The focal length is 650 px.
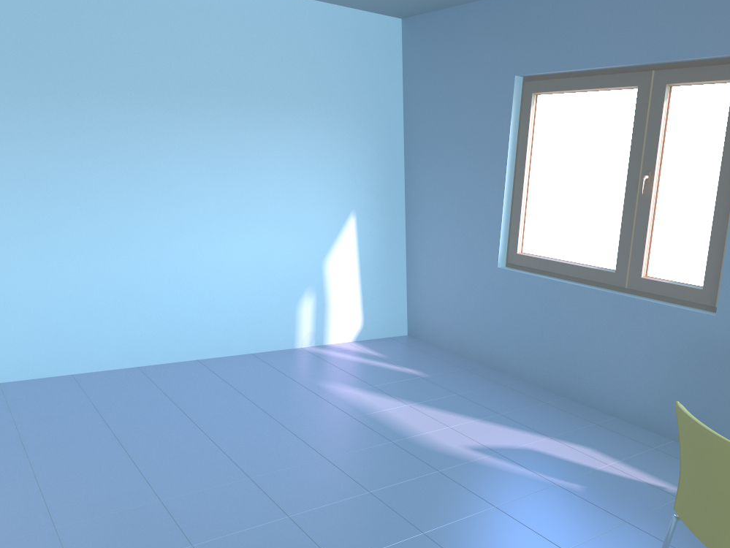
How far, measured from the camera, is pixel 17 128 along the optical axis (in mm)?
3610

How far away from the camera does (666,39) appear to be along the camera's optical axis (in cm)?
338

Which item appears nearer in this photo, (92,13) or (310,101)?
(92,13)

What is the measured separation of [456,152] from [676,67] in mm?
1626

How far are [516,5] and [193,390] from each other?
3.15 m

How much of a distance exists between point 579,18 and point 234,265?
2648 mm

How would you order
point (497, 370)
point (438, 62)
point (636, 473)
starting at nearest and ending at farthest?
point (636, 473)
point (497, 370)
point (438, 62)

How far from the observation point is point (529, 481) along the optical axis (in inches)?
115

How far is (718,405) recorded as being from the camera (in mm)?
3261

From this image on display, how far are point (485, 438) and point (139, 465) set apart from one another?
1.70 metres

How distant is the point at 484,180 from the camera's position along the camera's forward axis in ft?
14.7

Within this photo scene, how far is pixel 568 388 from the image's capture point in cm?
401

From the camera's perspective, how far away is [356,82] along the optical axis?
4898 millimetres

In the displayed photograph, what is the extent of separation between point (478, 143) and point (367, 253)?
1185 millimetres

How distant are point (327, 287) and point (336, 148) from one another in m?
1.04

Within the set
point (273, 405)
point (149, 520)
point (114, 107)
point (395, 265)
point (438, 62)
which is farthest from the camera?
point (395, 265)

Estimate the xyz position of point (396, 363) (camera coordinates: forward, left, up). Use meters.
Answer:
(4.53, -0.22, -0.62)

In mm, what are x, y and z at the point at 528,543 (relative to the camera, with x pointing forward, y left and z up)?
(2438, -614, -1014)

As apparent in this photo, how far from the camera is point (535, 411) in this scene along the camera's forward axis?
3.78 meters

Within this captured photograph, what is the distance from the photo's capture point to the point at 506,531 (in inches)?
98.9

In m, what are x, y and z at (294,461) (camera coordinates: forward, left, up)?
(2.99, 0.33, -0.86)

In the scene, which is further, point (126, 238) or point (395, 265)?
point (395, 265)
